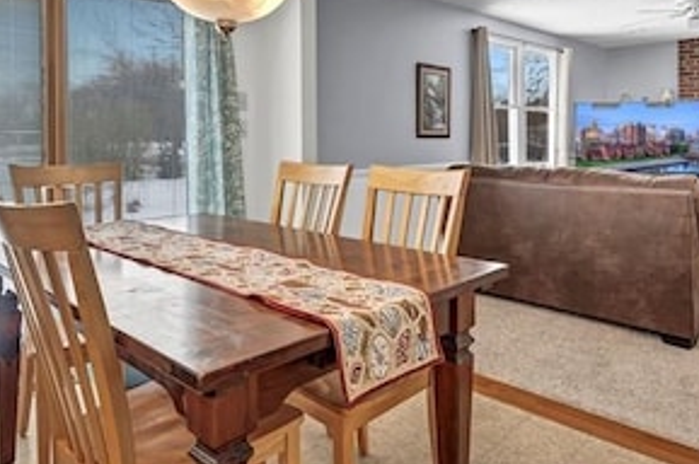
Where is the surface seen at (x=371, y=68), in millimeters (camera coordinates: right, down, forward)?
(176, -1341, 4718)

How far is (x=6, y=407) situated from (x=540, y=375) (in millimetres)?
2165

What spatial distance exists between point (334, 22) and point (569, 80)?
4.21 meters

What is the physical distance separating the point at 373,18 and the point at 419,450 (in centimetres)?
343

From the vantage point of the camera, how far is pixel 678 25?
20.9 feet

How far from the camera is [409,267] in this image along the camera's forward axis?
173 centimetres

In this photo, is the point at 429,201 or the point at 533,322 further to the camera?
the point at 533,322

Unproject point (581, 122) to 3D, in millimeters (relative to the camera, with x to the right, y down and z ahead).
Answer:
(3016, -1477, 7723)

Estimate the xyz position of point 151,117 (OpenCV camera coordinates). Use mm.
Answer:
(-1120, -668, 3338)

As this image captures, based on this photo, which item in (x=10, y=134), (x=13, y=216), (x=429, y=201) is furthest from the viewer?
(x=10, y=134)

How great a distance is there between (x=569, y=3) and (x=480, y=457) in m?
4.54

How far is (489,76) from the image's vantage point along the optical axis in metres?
5.78

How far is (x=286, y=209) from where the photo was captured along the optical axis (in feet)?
8.43

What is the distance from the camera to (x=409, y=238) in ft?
7.20

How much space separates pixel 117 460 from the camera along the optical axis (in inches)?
48.5

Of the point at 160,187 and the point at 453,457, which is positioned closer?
the point at 453,457

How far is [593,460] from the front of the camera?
2.26m

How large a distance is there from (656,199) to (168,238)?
2.48 metres

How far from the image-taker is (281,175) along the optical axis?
2514mm

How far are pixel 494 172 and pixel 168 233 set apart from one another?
2.37m

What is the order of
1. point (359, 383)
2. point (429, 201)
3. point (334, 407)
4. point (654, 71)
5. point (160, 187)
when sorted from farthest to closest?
point (654, 71) → point (160, 187) → point (429, 201) → point (334, 407) → point (359, 383)

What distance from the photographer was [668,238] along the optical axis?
3.18 meters

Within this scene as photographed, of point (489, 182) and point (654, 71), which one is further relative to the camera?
point (654, 71)
